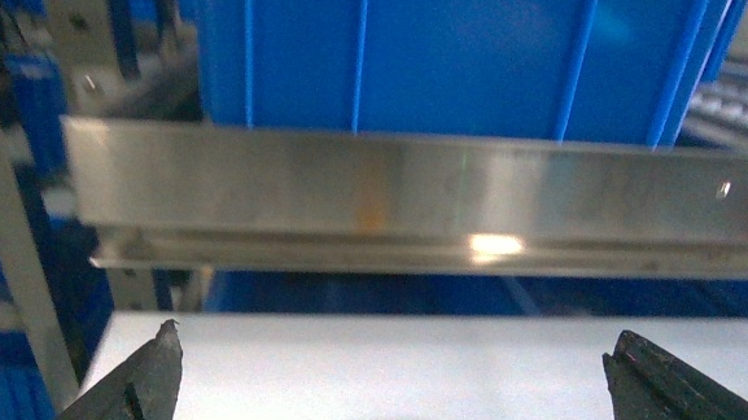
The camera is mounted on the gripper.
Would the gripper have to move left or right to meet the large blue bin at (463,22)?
Right.
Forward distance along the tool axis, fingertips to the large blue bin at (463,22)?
0.261m.
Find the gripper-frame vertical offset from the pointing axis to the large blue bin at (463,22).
0.025m up.
